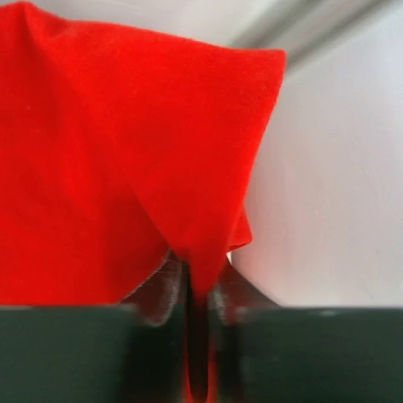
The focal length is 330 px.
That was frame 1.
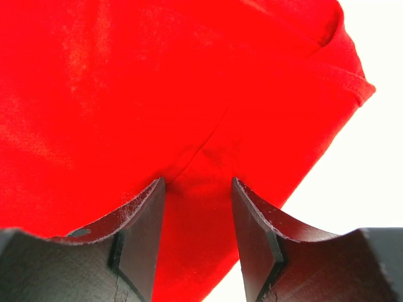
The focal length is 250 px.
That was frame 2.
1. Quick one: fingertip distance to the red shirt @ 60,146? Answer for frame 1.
82 millimeters
